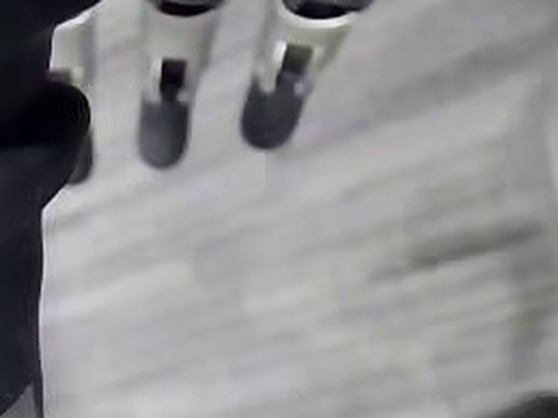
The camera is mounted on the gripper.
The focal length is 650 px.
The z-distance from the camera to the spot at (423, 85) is 56.1 cm.
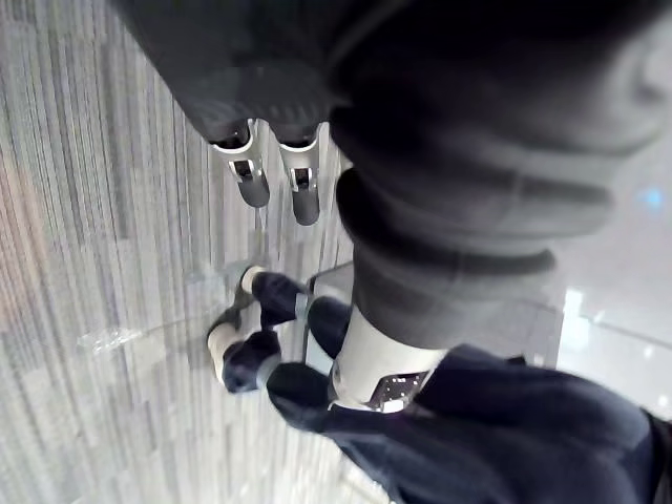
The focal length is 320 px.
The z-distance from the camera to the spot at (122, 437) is 74.1 cm.
